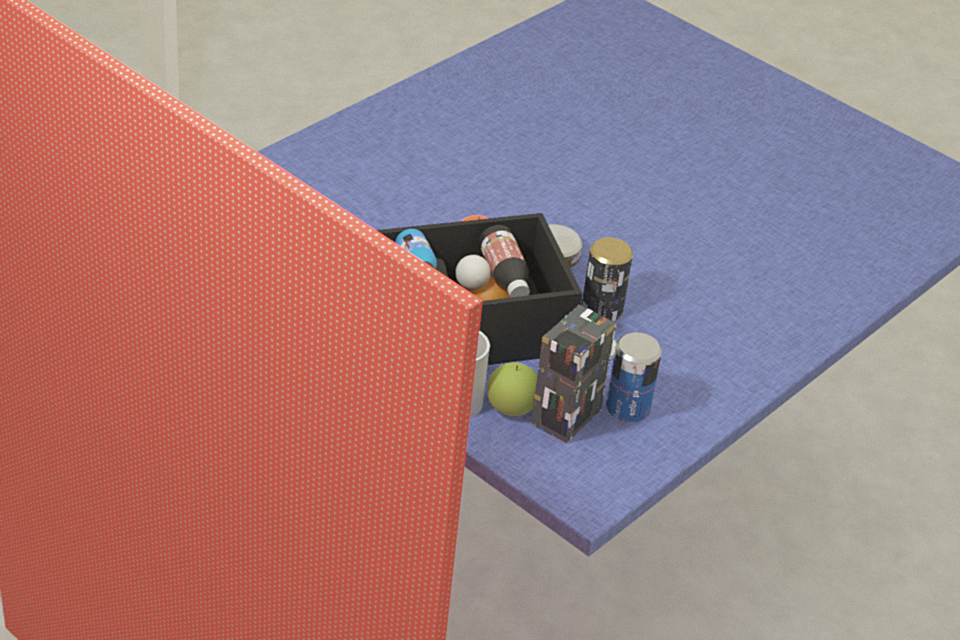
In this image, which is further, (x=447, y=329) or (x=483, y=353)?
(x=483, y=353)

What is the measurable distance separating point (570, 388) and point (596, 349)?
2.57 inches

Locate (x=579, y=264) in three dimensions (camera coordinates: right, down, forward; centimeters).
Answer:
(16.0, -8.9, 285.5)

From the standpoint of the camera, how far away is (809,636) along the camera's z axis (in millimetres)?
3319

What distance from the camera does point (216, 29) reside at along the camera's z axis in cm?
478.5

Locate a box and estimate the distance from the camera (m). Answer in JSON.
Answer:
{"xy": [572, 373], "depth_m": 2.452}

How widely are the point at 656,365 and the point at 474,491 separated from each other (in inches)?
42.79

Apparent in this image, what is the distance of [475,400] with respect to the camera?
2541mm

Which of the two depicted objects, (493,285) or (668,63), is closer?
(493,285)

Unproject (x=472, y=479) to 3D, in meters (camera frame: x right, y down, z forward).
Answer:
(-0.015, 0.320, 3.562)

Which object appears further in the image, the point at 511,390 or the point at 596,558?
the point at 596,558

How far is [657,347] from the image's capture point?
8.280ft

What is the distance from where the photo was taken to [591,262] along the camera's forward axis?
8.828ft

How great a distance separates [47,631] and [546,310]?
109.2cm

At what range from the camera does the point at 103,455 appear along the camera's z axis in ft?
8.456

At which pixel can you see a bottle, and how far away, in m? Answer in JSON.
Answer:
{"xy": [505, 260], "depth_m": 2.645}

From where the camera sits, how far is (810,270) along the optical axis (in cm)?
289.4

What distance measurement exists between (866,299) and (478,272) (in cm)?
65.8

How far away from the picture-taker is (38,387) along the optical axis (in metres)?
2.632
